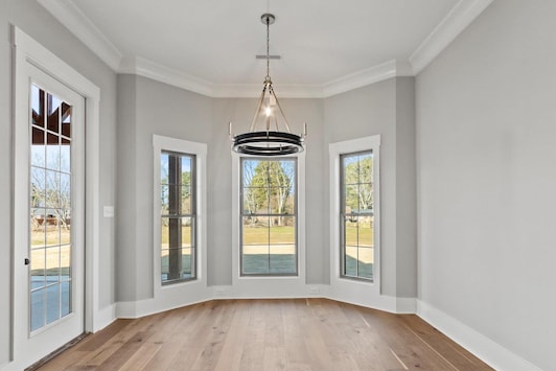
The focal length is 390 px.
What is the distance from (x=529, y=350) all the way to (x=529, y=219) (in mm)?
908

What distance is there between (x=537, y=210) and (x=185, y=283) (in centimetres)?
409

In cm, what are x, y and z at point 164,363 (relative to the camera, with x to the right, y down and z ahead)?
(-94, 147, 317)

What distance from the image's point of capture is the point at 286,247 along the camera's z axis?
5.68 metres

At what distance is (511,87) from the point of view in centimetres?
293

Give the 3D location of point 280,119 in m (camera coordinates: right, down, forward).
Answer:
(0.04, -0.97, 5.76)

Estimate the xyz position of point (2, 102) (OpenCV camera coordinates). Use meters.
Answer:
(-1.93, -0.58, 2.74)

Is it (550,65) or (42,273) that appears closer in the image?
(550,65)

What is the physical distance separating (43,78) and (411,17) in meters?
3.37

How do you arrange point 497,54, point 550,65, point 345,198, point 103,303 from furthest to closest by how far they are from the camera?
point 345,198, point 103,303, point 497,54, point 550,65

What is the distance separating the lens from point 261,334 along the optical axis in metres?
3.88

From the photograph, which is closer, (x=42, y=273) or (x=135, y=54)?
(x=42, y=273)

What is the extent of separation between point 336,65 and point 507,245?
2976 mm

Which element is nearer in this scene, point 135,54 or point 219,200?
point 135,54

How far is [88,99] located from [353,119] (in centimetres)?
326

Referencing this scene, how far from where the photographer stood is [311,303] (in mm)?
5184

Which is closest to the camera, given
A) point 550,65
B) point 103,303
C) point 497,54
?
point 550,65

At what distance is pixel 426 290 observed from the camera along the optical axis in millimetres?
4431

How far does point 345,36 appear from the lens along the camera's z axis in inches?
164

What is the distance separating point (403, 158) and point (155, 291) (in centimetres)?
351

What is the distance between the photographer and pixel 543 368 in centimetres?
251

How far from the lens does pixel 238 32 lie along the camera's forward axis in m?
4.07

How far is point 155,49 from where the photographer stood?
4479 mm
